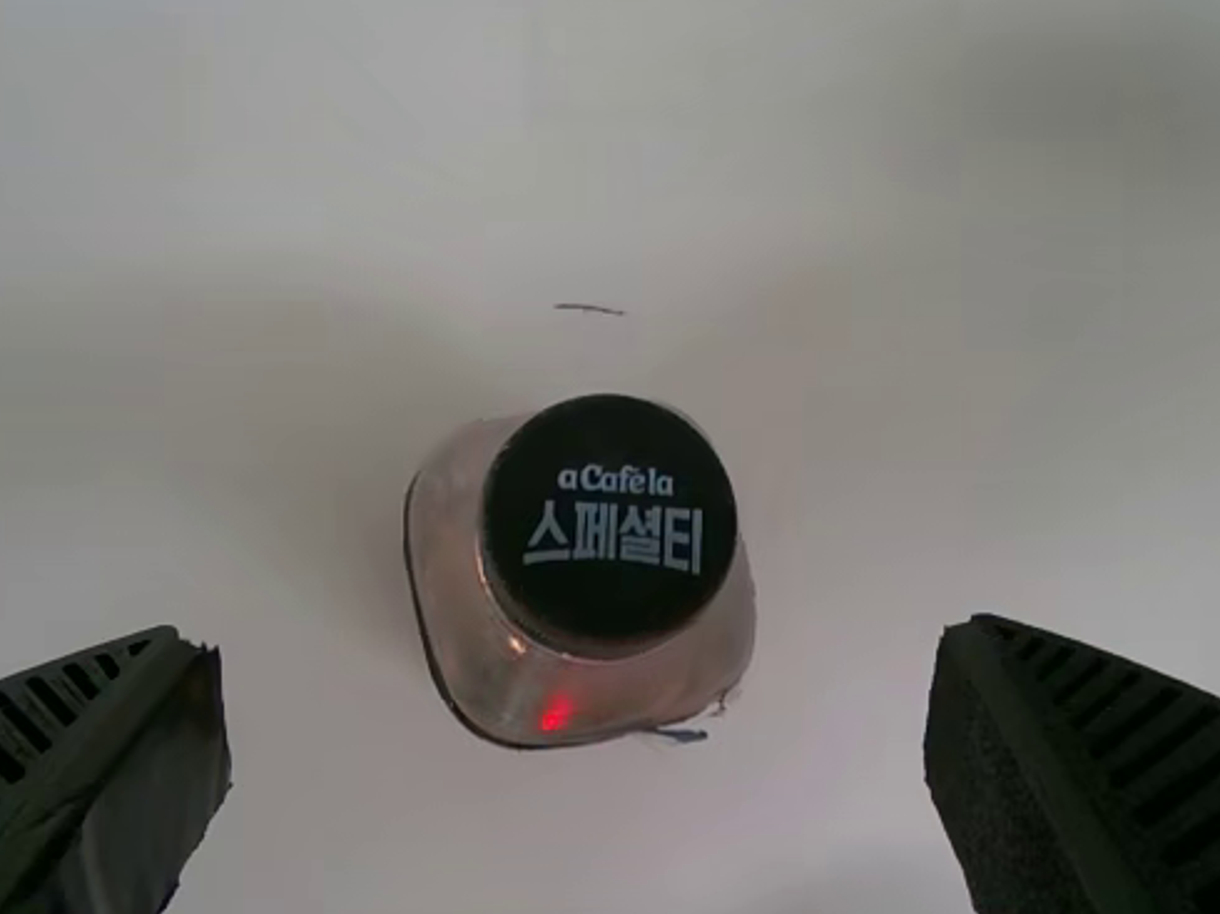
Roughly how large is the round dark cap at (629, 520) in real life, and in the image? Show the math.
Physical span: about 3.8 cm
Endpoints: (484, 520), (735, 520)
Span in the image = 735 - 484 = 251 px
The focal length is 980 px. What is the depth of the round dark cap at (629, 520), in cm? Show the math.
Distance from the camera = focal length * physical span / span in the image = 980 * 3.8 / 251 = 14.8 cm
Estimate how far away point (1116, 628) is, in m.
0.33
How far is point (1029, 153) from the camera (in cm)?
35.8
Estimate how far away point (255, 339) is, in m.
0.30
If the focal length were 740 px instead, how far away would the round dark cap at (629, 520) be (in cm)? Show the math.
Distance from the camera = focal length * physical span / span in the image = 740 * 3.8 / 251 = 11.2 cm
